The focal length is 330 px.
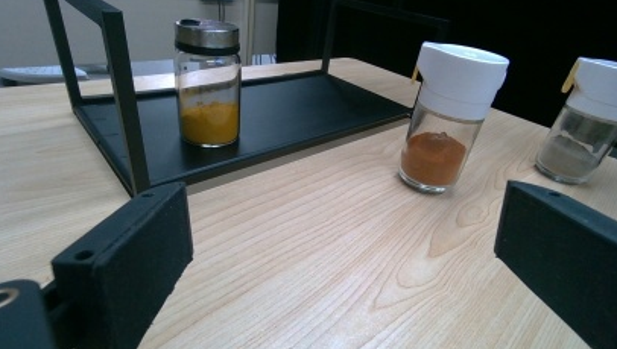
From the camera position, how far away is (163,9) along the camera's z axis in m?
1.51

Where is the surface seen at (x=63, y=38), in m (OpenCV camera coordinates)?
(-0.267, -0.148, 0.355)

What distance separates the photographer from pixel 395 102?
0.63 meters

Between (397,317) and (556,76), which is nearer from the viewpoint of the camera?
(397,317)

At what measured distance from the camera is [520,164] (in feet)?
1.62

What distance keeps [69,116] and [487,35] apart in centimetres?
108.9

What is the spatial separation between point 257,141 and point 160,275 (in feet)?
1.12

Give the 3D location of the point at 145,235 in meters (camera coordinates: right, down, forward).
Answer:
(-0.035, 0.013, 0.070)

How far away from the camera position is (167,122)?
42.5 centimetres

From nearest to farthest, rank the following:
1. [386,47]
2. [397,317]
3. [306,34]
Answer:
[397,317]
[386,47]
[306,34]

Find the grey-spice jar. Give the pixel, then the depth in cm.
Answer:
[585,119], 41.1 cm

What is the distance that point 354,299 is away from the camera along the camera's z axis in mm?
239

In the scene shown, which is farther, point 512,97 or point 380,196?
point 512,97

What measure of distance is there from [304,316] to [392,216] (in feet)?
0.50

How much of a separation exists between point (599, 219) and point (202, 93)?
1.111 feet

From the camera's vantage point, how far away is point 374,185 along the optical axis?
378 mm

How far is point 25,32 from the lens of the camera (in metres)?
1.24

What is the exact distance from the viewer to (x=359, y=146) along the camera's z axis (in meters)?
0.47
